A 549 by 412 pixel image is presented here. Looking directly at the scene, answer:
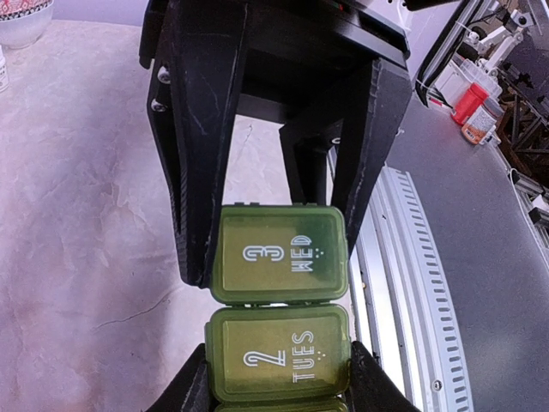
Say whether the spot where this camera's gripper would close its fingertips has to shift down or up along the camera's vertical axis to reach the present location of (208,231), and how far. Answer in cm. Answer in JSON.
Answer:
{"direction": "up", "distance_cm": 4.5}

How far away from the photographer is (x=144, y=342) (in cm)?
17.7

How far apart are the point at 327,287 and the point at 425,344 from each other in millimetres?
227

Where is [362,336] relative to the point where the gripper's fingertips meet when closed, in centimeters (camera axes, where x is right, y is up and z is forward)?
(7.1, -5.8, 13.6)

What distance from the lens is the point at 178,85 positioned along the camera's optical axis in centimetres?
6.6

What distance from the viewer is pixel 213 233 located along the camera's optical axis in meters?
0.075

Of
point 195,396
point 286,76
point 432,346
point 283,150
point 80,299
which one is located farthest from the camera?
point 432,346

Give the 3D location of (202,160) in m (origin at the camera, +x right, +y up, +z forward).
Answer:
(-0.017, 0.011, 0.070)

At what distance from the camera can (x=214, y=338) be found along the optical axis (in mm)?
75

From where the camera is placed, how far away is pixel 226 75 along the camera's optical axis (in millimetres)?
68

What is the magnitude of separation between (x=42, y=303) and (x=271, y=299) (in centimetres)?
18.8

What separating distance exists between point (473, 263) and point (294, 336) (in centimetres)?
36.0

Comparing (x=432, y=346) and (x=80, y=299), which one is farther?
(x=432, y=346)

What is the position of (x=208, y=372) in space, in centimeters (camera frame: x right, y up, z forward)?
(-1.9, -4.7, 7.5)

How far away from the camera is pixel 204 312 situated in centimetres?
20.5

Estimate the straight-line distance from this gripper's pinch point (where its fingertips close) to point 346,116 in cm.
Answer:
8.6

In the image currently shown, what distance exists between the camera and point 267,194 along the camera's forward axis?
0.293m

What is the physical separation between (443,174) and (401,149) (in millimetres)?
84

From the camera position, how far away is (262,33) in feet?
0.277

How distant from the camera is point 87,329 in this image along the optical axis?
0.166 metres

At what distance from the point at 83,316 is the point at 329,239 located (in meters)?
0.182

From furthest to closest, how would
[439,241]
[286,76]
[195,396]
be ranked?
[439,241]
[286,76]
[195,396]

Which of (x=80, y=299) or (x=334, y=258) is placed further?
(x=80, y=299)

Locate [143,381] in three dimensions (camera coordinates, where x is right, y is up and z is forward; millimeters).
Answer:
(-85, -113, 160)

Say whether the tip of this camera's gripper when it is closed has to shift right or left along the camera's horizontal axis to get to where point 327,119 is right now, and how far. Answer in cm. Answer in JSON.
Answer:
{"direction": "right", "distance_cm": 1.9}

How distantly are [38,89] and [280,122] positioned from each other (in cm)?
34.8
